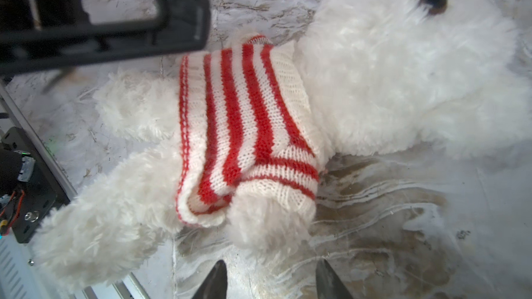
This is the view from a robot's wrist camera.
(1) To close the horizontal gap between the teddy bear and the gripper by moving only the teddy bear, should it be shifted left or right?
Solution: left
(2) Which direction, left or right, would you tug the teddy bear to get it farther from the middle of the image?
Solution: right
